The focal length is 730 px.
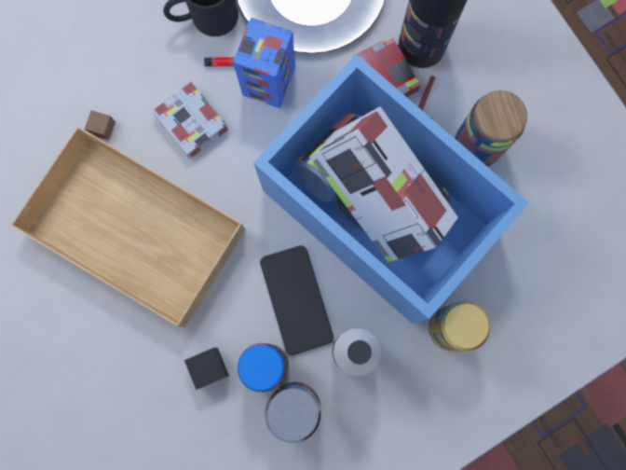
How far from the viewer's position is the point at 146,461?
105.5 cm

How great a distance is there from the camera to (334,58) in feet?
3.764

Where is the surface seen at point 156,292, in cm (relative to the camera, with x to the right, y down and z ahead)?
(-22.9, 8.4, 108.9)

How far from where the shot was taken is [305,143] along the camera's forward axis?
41.18 inches

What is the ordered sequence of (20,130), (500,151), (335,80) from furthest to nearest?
1. (20,130)
2. (500,151)
3. (335,80)

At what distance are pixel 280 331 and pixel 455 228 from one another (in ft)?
0.995

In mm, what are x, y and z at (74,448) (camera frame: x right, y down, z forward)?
(-340, 303, 1058)

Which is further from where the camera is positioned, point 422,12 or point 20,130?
point 20,130

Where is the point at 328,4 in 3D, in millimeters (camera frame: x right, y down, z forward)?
(24, -364, 1157)

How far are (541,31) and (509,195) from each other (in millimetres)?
364

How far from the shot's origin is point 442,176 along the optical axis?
1070 millimetres

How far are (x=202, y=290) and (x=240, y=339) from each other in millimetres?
96

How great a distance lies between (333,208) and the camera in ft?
3.633

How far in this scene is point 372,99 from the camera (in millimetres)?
1025

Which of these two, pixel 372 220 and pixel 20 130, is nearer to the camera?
pixel 372 220

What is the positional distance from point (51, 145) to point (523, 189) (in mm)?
723

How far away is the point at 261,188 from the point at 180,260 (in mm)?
161

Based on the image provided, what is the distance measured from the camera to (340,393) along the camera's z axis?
3.503ft

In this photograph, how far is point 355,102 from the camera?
109.1cm

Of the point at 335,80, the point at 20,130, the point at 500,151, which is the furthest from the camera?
the point at 20,130

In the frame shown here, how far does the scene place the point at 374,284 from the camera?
104.3 centimetres

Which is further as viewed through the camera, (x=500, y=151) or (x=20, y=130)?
(x=20, y=130)

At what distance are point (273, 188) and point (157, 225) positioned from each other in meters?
0.208
